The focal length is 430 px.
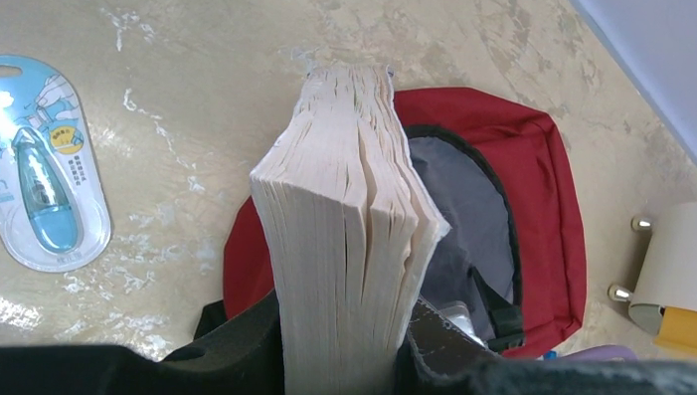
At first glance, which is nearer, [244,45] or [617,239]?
[244,45]

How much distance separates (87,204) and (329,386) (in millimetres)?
338

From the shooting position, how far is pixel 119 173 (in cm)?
37.0

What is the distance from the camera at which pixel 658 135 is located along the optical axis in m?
0.714

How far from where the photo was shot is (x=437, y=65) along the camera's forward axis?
50.8 centimetres

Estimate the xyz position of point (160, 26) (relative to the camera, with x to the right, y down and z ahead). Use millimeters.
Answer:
(-163, -149, 382)

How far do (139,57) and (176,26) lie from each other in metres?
0.043

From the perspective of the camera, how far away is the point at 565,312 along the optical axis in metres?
0.518

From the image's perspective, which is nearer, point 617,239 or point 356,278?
point 356,278

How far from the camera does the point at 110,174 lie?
1.205 ft

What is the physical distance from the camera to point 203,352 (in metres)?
0.074

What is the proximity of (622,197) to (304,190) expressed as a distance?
748mm

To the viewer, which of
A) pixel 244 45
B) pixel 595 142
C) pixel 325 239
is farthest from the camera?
pixel 595 142

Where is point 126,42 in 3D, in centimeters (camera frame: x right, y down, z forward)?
(-18.6, -13.1, 37.1)

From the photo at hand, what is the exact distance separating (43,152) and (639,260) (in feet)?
2.710

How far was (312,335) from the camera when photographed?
0.088 meters

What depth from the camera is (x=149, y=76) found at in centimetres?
37.9

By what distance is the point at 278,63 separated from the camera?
427 millimetres

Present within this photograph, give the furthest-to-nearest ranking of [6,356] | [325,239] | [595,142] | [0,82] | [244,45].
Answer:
[595,142]
[244,45]
[0,82]
[325,239]
[6,356]

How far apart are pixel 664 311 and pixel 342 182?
2.179 feet

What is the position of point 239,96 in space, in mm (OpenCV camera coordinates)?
(-102, -96, 411)

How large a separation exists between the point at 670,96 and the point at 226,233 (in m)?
0.767

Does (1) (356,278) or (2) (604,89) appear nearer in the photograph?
(1) (356,278)
